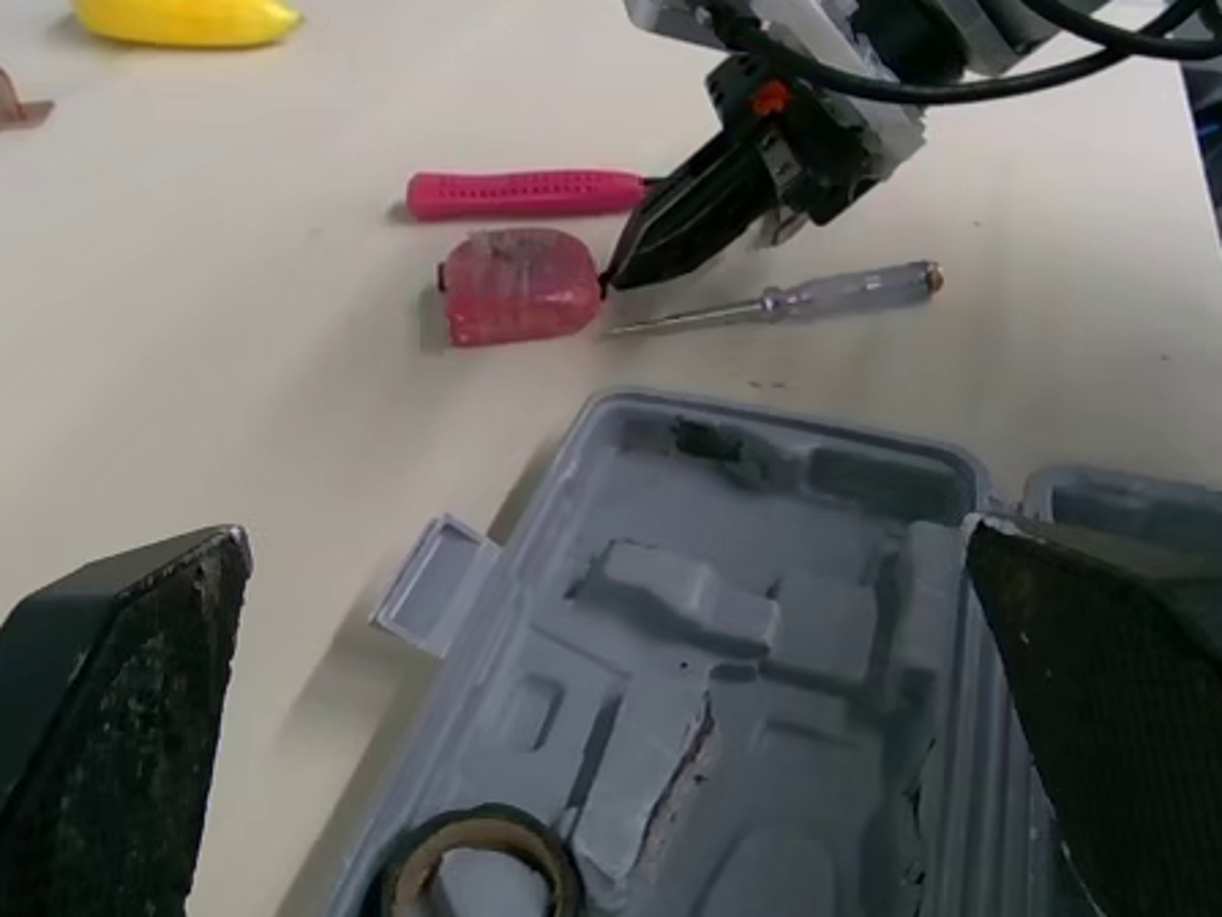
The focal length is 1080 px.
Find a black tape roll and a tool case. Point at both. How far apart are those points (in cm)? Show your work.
Black tape roll: at (492, 828), depth ≈ 22.8 cm
Tool case: at (729, 618), depth ≈ 27.0 cm
Offset across the image ≈ 7.0 cm
Depth offset = 27.0 - 22.8 = 4.2 cm
Distance = √(offset across the image² + depth offset²) = √(7.0² + 4.2²) = 8.2 cm
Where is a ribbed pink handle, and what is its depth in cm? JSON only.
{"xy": [535, 189], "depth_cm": 45.8}
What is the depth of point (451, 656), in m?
0.258
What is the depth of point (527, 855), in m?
0.225
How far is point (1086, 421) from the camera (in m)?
0.337
